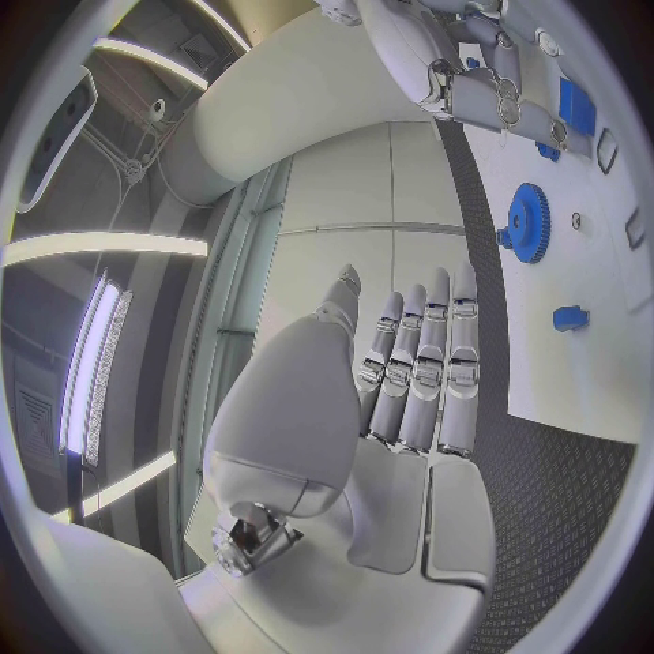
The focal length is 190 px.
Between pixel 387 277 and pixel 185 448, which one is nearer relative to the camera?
pixel 387 277

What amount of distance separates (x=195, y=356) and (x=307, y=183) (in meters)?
1.553

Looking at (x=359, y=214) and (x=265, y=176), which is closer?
(x=359, y=214)

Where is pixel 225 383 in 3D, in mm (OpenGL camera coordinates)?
(-1057, -440, -1649)

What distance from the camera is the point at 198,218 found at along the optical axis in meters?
1.434

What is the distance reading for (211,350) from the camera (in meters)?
1.647

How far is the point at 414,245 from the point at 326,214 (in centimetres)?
57.1

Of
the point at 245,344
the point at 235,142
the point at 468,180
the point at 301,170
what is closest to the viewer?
the point at 468,180

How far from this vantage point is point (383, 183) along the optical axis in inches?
39.39

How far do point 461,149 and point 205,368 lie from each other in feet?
6.886

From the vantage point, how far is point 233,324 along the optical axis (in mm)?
1747

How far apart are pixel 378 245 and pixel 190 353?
5.494 feet

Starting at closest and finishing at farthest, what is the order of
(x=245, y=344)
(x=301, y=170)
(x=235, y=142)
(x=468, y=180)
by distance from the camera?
(x=468, y=180)
(x=235, y=142)
(x=301, y=170)
(x=245, y=344)

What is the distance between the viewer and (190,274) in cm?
140.0

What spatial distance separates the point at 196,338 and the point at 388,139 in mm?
2093

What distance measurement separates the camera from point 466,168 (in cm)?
23.0

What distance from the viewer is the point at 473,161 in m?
0.202

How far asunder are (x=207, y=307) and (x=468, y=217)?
6.315 ft

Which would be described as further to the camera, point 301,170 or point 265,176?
point 265,176

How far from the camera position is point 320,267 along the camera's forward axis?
1.065m

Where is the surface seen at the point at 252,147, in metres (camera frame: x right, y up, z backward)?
(-0.549, 1.022, -0.992)

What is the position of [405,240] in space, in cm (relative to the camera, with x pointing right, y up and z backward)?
(41.6, 39.6, -93.7)

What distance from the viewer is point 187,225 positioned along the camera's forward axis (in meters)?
1.347
